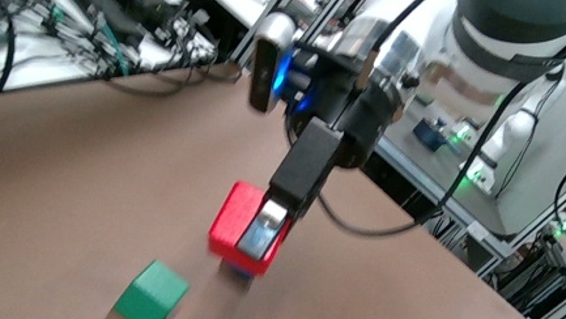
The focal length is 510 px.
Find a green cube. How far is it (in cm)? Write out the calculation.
Location: (152, 297)
Edge pixels: (132, 281), (171, 312)
Span in pixels = sqrt((171 - 132)^2 + (312 - 281)^2) = 50 px
True span: about 5.1 cm
Depth = focal length * true span / span in pixels = 510 * 5.1 / 50 = 52.0 cm
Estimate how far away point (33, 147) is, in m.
0.657
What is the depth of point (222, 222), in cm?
53.5
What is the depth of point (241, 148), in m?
1.094
